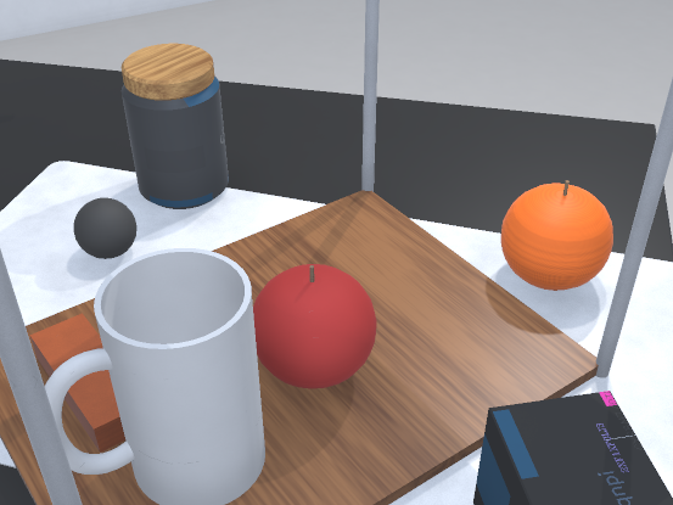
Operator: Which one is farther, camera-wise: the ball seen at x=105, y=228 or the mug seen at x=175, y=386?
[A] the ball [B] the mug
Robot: [A]
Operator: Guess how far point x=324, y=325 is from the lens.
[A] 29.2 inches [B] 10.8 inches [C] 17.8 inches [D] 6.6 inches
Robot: [C]
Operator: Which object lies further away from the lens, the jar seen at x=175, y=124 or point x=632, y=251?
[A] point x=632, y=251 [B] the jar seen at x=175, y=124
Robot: [B]
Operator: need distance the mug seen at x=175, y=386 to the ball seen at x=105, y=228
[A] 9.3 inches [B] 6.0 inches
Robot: [A]
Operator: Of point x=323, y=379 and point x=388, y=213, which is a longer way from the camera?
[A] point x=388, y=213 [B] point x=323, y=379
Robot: [A]
